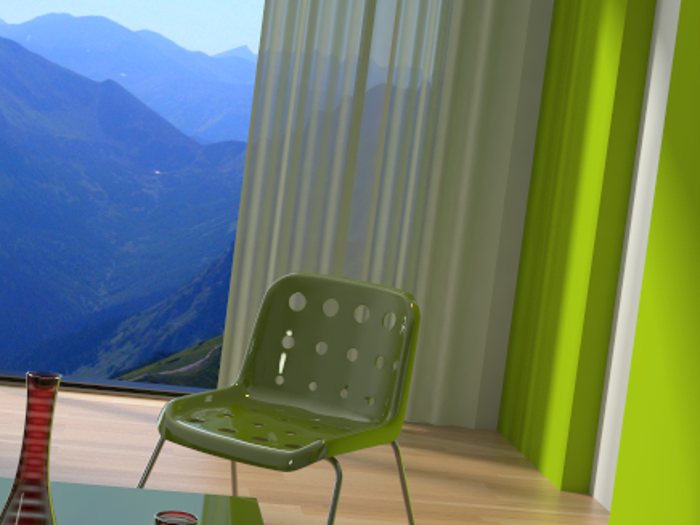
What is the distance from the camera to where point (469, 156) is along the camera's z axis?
18.0 ft

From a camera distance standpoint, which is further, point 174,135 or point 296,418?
point 174,135

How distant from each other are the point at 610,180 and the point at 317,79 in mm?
1243

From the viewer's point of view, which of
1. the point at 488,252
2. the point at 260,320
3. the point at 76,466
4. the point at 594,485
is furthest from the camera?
the point at 488,252

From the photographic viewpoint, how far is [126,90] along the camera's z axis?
1149cm

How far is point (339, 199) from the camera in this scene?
541cm

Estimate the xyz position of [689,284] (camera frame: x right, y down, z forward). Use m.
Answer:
(0.95, 0.06, 3.95)

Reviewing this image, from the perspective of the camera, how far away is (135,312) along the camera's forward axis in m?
11.7

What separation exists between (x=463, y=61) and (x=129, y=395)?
1.82 metres

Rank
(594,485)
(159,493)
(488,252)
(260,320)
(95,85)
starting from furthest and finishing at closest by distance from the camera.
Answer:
(95,85), (488,252), (594,485), (260,320), (159,493)

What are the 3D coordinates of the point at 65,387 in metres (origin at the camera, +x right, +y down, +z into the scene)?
(-1.09, 0.48, 5.49)

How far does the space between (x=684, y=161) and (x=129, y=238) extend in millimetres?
8036

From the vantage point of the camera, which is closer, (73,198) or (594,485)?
(594,485)

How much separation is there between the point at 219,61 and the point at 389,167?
6314 millimetres

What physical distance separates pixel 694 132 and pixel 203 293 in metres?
8.00

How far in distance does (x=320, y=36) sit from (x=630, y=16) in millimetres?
1236

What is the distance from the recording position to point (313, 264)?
18.0ft

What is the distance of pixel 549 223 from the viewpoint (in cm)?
534

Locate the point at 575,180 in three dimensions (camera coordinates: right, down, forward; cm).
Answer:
(81, -29, 508)

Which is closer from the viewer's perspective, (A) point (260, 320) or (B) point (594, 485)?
(A) point (260, 320)

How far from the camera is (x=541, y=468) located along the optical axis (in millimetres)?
5121

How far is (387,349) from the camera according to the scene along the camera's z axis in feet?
11.6

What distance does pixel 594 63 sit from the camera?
4998 millimetres
